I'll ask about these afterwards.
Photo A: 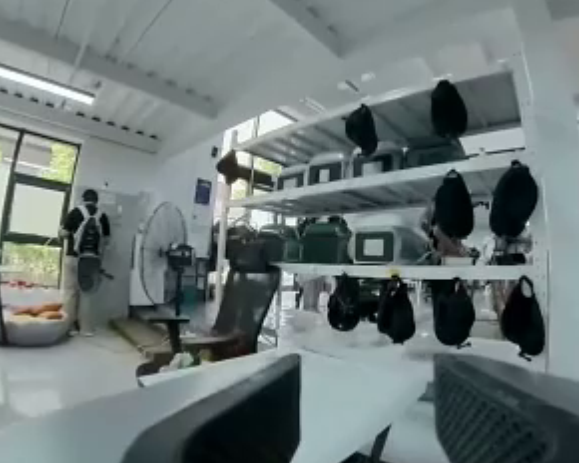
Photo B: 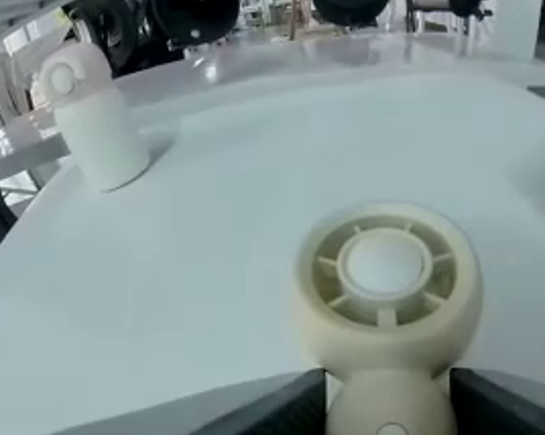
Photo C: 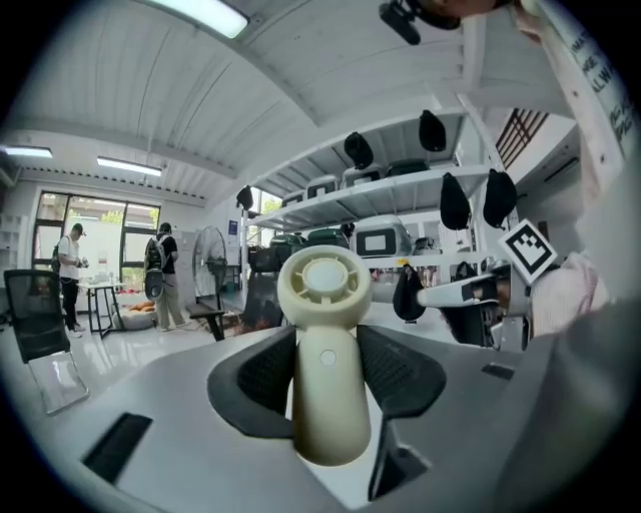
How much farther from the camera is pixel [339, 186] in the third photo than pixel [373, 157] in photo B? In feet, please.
2.6
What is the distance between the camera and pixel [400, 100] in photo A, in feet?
4.4
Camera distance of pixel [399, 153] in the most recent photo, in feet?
3.3
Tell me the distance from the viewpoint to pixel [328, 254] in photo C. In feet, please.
0.4
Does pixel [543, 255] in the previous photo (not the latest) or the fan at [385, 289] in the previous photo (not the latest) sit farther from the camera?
pixel [543, 255] in the previous photo (not the latest)
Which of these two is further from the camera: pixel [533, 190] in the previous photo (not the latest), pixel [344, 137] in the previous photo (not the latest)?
pixel [344, 137] in the previous photo (not the latest)
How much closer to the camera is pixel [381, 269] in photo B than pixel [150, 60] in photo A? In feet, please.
9.0
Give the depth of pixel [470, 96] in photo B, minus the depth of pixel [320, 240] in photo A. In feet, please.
-4.5
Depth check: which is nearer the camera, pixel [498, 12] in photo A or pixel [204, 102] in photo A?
pixel [498, 12] in photo A
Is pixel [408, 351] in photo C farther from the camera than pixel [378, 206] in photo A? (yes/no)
no
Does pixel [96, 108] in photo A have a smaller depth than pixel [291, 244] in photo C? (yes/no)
no
